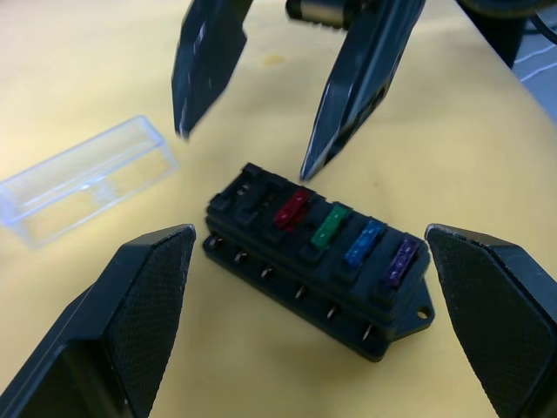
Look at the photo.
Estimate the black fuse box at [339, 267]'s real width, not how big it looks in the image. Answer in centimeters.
4.8

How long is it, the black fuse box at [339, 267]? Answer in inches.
4.0

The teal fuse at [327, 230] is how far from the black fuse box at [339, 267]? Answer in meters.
0.016

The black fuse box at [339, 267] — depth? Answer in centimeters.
12.4

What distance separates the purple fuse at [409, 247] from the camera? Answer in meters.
0.126

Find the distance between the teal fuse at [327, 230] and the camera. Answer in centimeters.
13.4

